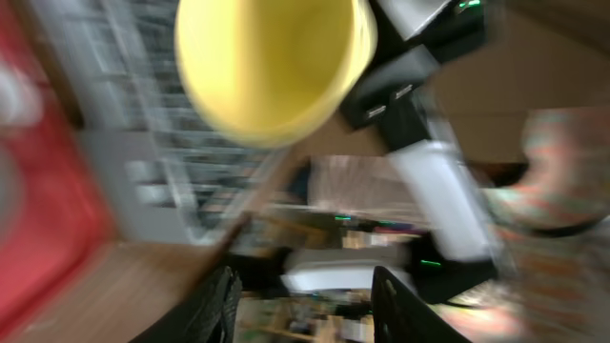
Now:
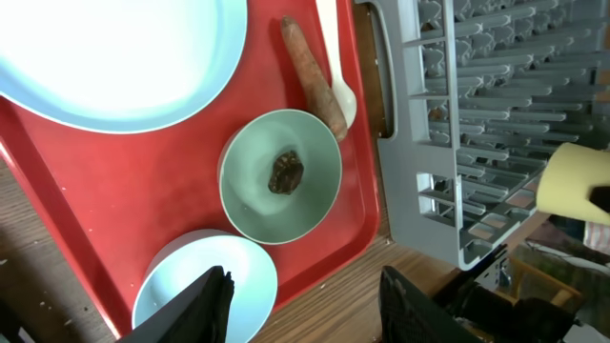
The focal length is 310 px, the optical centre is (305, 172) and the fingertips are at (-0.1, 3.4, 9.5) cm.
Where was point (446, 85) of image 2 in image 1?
[124, 65]
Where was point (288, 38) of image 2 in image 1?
out of view
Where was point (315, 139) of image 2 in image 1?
out of view
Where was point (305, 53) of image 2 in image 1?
out of view
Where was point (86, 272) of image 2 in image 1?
out of view
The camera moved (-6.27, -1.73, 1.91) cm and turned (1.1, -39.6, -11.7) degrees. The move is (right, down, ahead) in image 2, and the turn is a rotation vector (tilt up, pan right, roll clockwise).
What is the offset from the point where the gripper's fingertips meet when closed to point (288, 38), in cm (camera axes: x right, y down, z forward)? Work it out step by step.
Same point in image 1: out of view, so can't triangulate
Estimated depth: about 27.7 cm
Right of the camera = (x - centre x) * depth / focal length = (288 - 305) * 27.7 / 310 = -1.5 cm
Down from the camera = (y - centre y) * depth / focal length = (38 - 172) * 27.7 / 310 = -12.0 cm
Offset = (right, down, depth) - fingertips = (-1.5, -12.0, 27.7) - (-0.1, 3.4, 9.5) = (-1.4, -15.4, 18.2) cm
Is that point where the fingertips would close? no
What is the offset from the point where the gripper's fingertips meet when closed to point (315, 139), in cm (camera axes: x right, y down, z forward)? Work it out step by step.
Same point in image 1: out of view, so can't triangulate
Estimated depth: about 29.8 cm
Right of the camera = (x - centre x) * depth / focal length = (315 - 305) * 29.8 / 310 = 1.0 cm
Down from the camera = (y - centre y) * depth / focal length = (139 - 172) * 29.8 / 310 = -3.2 cm
Offset = (right, down, depth) - fingertips = (1.0, -3.2, 29.8) - (-0.1, 3.4, 9.5) = (1.1, -6.6, 20.3) cm
Is that point where the fingertips would close? no
